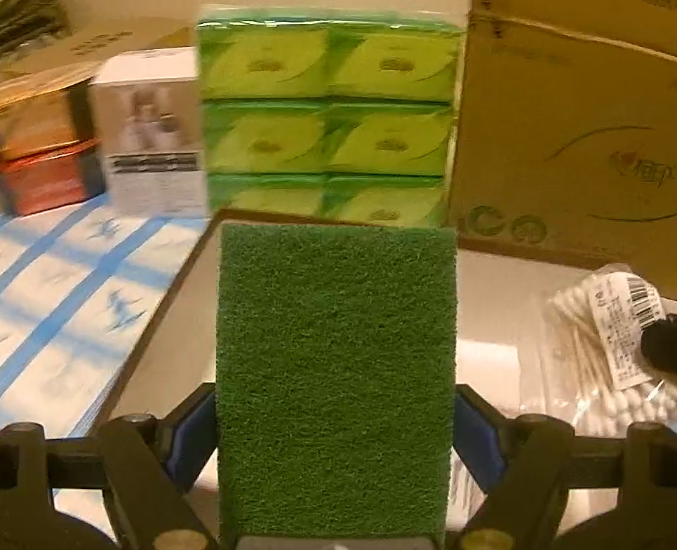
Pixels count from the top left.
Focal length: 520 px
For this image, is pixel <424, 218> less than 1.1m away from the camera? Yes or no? Yes
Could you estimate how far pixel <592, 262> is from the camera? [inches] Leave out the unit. 15.9
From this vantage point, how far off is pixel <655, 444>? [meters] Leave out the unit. 0.079
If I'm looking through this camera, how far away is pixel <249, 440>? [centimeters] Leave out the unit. 12.8
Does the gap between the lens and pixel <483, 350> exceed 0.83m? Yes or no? No
